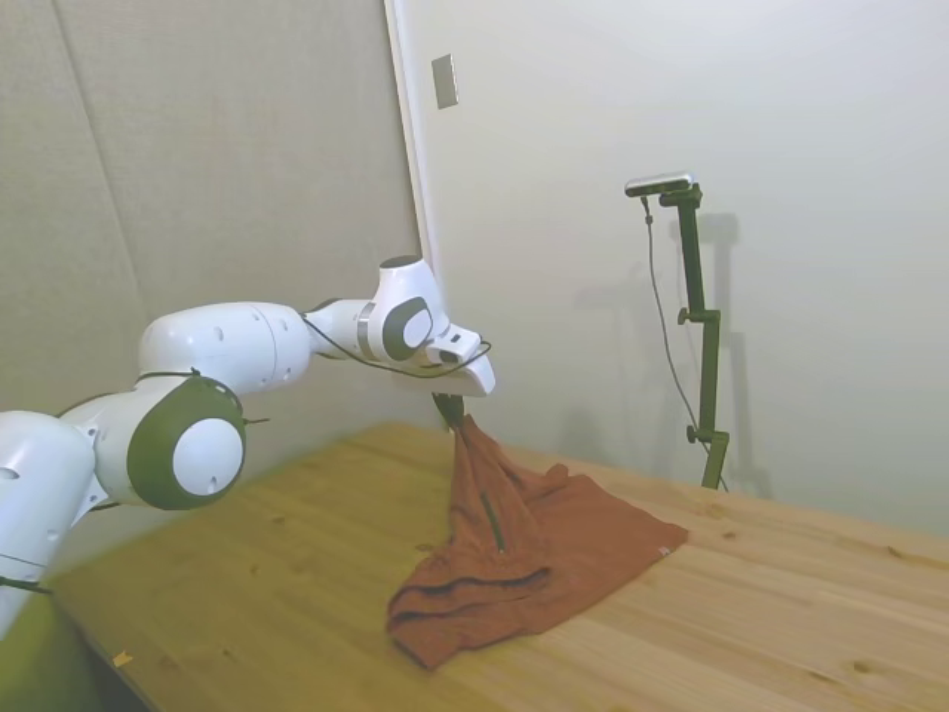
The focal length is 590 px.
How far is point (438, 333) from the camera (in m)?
0.953
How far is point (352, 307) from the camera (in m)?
0.888
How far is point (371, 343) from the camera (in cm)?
85.6
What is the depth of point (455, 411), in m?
1.057
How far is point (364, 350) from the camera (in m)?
0.873
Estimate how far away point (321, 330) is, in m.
0.883
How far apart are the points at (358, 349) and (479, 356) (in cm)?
20.5
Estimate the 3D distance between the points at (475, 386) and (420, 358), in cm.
10.3
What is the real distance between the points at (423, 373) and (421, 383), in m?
0.026
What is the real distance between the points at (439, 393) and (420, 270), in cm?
24.5
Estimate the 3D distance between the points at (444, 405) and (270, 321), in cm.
46.4
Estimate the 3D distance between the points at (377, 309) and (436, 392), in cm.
24.5
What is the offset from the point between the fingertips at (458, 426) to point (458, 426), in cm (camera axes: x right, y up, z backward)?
0.0, 0.2, 1.8
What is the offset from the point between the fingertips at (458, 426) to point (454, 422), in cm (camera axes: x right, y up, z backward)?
-0.8, 1.0, 1.9
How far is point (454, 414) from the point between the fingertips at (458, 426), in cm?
4.1
